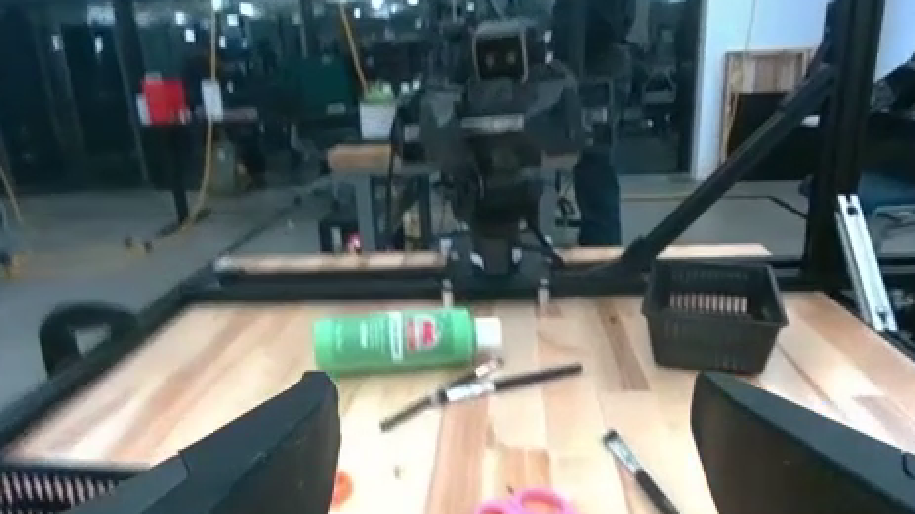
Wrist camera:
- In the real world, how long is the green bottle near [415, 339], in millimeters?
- 162 millimeters.
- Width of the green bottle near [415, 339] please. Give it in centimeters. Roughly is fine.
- 5 centimeters.
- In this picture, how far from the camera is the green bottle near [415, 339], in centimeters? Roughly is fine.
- 55 centimeters.
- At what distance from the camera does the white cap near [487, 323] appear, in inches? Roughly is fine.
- 23 inches.
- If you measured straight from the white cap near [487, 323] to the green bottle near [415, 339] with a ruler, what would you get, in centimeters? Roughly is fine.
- 7 centimeters.
